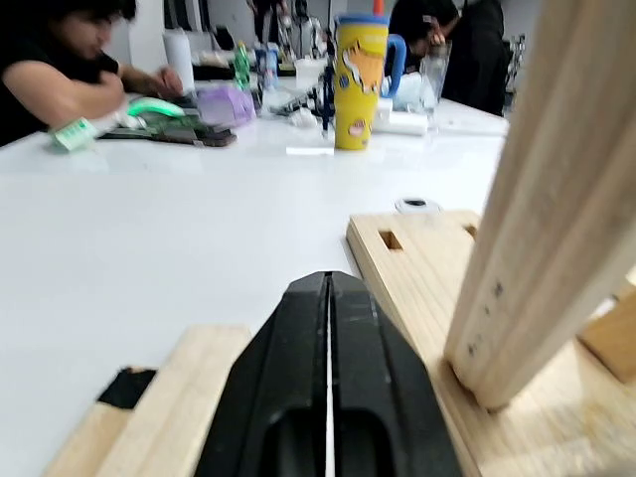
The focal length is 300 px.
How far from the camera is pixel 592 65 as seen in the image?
0.068 metres

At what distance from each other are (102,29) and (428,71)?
853mm

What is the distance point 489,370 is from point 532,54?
0.119 metres

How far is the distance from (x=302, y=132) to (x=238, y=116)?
152mm

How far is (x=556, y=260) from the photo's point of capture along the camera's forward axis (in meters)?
0.094

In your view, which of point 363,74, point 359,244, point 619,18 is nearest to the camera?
point 619,18

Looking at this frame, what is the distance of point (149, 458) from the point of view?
5.23 inches

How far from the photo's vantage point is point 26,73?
1.912ft

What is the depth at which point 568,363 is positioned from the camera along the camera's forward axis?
6.80 inches

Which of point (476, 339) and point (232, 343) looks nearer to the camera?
point (476, 339)

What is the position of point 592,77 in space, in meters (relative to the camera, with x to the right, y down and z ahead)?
(0.063, -0.043, 0.069)

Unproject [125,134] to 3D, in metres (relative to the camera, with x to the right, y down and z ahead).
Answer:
(-0.391, -0.248, 0.594)

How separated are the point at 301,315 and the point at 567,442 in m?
0.149

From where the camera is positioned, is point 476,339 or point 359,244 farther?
point 359,244

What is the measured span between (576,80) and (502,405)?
137 millimetres

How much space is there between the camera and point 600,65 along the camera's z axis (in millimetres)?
67

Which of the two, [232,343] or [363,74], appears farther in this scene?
[363,74]

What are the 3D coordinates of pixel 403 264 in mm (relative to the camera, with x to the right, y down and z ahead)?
(64, 3, 241)

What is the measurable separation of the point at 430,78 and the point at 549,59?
0.919 m

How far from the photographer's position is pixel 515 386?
0.431 feet

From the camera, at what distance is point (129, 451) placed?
13.5 cm

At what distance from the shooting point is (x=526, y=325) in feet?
0.363

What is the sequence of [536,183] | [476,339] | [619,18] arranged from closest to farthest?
[619,18], [536,183], [476,339]
